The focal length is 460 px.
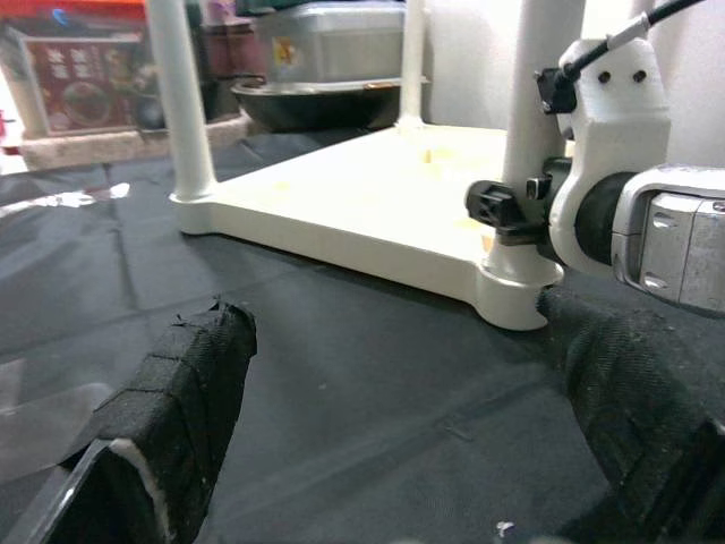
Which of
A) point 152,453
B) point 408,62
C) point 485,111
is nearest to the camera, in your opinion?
point 152,453

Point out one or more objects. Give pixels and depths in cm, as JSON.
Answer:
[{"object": "white leg", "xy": [534, 136], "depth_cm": 23.9}]

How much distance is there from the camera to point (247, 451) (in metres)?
0.210

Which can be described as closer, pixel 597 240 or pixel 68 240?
pixel 597 240

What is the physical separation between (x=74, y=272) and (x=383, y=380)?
278mm

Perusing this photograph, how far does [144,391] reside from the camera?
0.067 metres

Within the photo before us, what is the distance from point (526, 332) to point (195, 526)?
245mm

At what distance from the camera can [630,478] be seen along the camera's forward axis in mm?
72

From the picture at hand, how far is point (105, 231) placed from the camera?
443 millimetres

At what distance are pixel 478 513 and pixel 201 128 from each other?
0.369 metres

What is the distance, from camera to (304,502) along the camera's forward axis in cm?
18.7

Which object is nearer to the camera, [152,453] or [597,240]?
[152,453]

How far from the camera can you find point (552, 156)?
0.242 m

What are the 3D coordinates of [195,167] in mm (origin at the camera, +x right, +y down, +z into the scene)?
(-152, -93, 411)

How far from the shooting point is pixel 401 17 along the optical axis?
0.736 m

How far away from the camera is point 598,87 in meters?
0.196

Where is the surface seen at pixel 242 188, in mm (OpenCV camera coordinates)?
(-123, -83, 463)

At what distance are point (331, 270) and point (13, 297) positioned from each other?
0.234 meters
